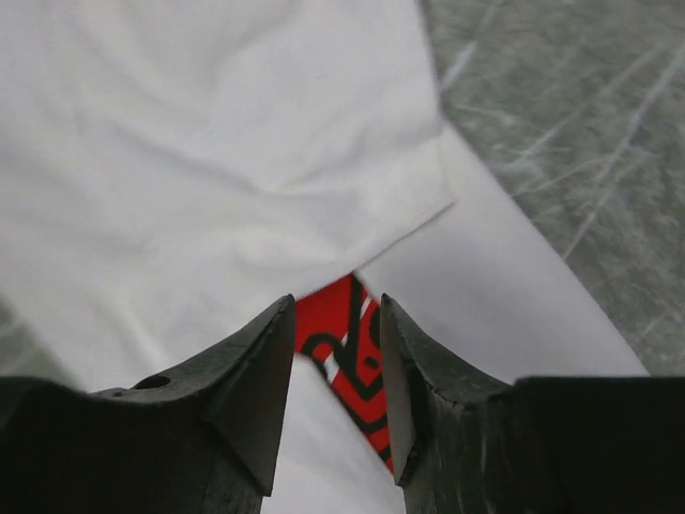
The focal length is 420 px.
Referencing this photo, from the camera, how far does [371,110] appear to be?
0.219 m

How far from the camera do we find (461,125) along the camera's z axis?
0.227m

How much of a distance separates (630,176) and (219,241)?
0.750ft

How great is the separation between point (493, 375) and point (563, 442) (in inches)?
9.00

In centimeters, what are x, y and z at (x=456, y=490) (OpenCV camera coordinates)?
(1.4, 3.1, 5.5)

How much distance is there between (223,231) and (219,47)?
0.099 meters

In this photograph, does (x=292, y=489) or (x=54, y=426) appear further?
(x=292, y=489)

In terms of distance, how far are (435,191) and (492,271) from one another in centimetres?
5.5

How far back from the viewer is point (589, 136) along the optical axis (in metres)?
0.225

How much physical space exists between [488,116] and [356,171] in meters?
0.077

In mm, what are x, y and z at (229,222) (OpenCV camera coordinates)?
(-67, -18, 233)

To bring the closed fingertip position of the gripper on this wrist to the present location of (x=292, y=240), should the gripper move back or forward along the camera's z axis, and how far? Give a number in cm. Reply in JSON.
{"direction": "forward", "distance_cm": 8.0}

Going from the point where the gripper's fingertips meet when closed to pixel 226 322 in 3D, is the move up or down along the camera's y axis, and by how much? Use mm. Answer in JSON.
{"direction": "down", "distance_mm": 20}

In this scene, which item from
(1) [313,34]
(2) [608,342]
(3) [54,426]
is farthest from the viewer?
(2) [608,342]

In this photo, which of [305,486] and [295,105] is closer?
[295,105]

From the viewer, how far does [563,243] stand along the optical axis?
233 mm

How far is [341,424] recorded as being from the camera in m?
0.244

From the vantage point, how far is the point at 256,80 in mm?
225

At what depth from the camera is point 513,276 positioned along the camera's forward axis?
23.3 cm

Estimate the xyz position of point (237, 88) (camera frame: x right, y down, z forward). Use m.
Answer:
(-0.062, -0.090, 0.228)

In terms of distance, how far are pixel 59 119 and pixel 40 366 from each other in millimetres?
148

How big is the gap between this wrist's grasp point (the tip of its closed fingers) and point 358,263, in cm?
7.8

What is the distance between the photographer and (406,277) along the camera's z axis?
8.92 inches

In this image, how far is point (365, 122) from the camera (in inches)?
8.66

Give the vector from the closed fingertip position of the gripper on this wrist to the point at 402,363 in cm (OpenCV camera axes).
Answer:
(1.6, 0.4, -6.2)

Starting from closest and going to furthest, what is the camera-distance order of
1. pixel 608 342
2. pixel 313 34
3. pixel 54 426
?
pixel 54 426 → pixel 313 34 → pixel 608 342
